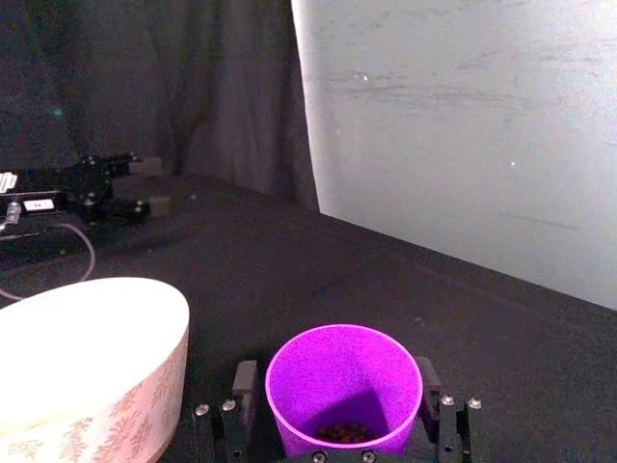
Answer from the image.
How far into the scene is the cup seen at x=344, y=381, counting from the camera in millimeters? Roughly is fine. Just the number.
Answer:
171
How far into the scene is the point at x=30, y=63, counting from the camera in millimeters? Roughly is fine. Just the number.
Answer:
658
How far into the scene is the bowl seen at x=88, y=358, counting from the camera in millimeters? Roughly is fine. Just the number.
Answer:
259
